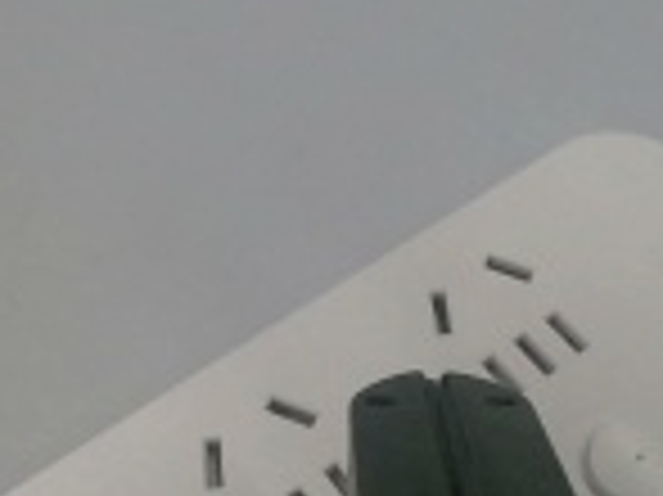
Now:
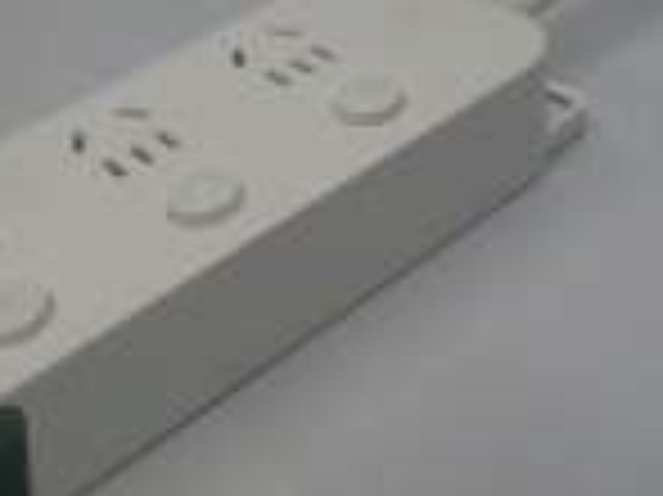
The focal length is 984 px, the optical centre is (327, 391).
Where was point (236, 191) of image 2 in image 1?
out of view
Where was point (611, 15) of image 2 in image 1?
out of view
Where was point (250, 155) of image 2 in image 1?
out of view
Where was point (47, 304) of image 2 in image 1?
out of view
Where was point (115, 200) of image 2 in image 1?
out of view
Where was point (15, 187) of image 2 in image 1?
out of view
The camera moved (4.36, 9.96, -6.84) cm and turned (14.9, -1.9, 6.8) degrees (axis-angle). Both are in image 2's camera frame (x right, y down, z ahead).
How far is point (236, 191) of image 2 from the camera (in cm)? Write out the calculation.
Same point in image 1: out of view, so can't triangulate
Depth by eye ≈ 18.3 cm
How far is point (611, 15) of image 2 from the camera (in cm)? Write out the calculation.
Same point in image 1: out of view, so can't triangulate
Depth by eye ≈ 27.3 cm
